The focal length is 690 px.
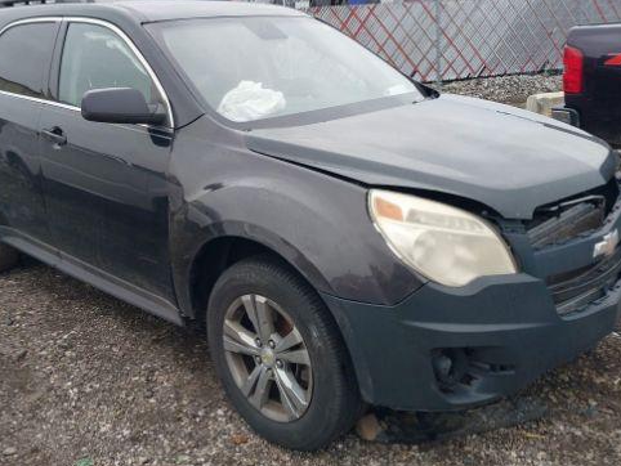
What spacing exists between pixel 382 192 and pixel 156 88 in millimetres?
1247

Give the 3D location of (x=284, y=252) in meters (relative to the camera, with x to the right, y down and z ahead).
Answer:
(-0.09, 0.07, 2.44)

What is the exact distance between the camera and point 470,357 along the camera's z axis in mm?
2380

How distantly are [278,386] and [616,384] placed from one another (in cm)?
153

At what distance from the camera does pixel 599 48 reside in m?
5.17

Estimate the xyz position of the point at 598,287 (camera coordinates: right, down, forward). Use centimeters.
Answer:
(110, 21, 266)

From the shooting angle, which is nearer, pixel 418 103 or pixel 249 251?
pixel 249 251

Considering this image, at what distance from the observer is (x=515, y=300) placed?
2295 millimetres

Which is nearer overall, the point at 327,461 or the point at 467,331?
the point at 467,331

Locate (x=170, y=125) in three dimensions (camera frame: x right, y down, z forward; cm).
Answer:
(-60, -46, 292)

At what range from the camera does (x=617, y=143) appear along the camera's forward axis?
530cm

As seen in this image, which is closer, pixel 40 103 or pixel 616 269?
pixel 616 269

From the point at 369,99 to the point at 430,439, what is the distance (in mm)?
1586

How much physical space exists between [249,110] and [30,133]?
4.53 feet

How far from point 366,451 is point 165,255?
3.82 feet

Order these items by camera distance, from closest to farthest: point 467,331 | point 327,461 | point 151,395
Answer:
point 467,331, point 327,461, point 151,395

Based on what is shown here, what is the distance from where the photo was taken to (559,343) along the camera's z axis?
94.9 inches

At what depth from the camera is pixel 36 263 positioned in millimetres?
4837

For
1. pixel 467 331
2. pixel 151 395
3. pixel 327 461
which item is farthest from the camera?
pixel 151 395

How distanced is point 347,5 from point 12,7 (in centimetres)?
856

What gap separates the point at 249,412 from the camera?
2837 mm

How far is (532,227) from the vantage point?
2411 mm

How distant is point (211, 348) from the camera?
291 cm
